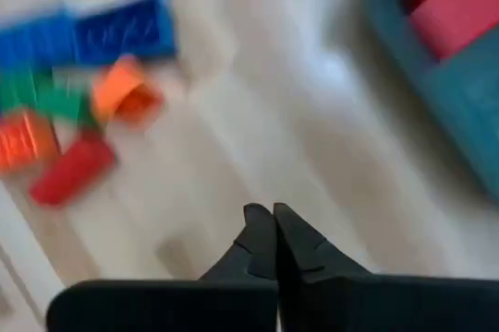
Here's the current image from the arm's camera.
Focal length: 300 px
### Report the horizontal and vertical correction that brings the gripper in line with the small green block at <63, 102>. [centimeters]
Move the gripper 12.6 cm to the left and 2.7 cm up.

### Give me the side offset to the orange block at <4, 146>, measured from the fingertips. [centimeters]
It comes to 18.2 cm to the left.

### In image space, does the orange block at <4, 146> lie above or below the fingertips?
The orange block at <4, 146> appears above the fingertips in the camera image.

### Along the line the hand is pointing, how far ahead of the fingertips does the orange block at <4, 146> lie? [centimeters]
The orange block at <4, 146>: 11.4 cm.

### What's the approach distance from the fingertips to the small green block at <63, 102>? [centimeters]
10.4 cm more.

